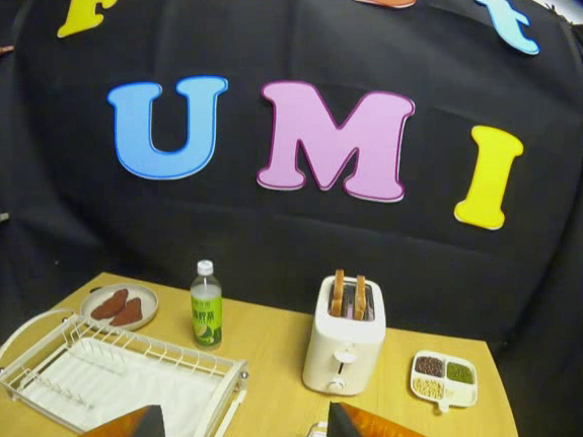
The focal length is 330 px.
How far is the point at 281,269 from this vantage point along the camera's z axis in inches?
33.32

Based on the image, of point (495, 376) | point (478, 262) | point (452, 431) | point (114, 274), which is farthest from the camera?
point (114, 274)

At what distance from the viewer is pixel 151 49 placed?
702mm

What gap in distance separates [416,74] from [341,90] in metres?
0.192

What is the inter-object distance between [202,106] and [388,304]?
2.450 ft

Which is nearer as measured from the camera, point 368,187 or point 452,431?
point 452,431

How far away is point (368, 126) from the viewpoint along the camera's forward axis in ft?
2.390

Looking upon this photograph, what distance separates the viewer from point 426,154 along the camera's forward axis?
2.405 feet

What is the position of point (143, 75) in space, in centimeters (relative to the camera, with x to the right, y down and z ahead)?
(-35.3, -44.6, 72.6)

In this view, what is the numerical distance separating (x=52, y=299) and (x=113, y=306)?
0.452 meters

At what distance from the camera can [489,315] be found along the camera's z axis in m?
0.827

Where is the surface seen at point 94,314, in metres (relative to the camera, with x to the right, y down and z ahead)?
(-0.465, 0.245, 0.655)

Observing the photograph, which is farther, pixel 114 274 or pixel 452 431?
pixel 114 274

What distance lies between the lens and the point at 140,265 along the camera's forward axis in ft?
2.944

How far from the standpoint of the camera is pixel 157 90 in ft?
2.416

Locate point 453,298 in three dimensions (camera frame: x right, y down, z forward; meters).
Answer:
(0.459, 0.229, 0.824)

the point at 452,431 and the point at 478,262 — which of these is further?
the point at 478,262

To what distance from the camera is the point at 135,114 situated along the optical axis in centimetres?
75.9

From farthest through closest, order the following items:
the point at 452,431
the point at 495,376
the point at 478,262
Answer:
1. the point at 478,262
2. the point at 495,376
3. the point at 452,431

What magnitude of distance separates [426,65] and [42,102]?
106.3cm

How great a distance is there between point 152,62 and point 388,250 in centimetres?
80.9

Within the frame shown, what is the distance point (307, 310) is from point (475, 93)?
2.624ft

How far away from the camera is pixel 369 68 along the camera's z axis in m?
0.688
